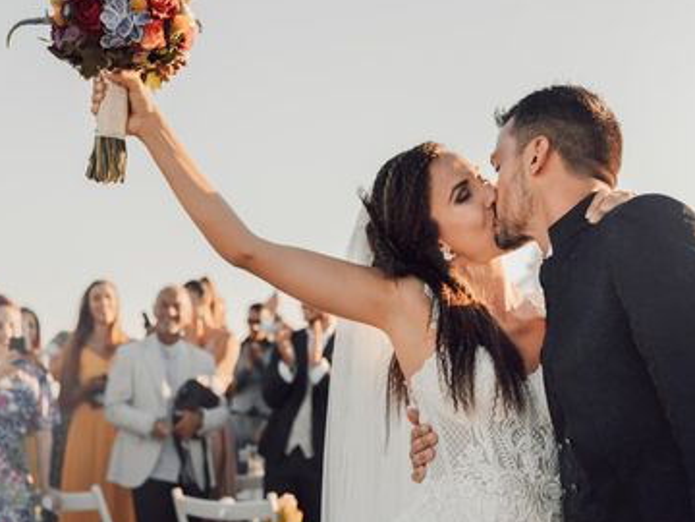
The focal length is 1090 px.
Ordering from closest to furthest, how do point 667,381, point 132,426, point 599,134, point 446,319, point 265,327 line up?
point 667,381 → point 599,134 → point 446,319 → point 132,426 → point 265,327

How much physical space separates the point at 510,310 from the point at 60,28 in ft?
4.86

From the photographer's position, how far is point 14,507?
6587 millimetres

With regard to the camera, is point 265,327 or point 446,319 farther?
point 265,327

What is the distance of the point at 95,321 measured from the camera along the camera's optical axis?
324 inches

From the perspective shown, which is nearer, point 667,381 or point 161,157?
point 667,381

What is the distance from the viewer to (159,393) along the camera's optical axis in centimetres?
721

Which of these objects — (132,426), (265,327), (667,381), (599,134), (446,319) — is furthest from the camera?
(265,327)

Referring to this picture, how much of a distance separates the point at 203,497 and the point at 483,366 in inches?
194

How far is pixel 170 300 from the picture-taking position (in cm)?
750

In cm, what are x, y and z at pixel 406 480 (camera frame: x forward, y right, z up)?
(338, 18, -68)

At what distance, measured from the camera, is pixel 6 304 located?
693 cm

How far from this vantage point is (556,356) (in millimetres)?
2165

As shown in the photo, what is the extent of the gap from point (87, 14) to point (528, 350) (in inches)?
56.9

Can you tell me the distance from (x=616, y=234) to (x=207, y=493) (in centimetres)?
575

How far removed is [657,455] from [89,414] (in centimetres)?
665

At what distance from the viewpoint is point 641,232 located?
6.59 ft

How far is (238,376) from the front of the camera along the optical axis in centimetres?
1021

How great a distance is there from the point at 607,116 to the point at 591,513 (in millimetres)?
859

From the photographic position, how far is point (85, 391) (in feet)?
26.4

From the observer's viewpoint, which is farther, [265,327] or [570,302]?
[265,327]

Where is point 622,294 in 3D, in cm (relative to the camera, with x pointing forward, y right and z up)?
(200, 49, -6)

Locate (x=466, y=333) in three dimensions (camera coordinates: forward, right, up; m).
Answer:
(2.80, 0.30, -0.19)
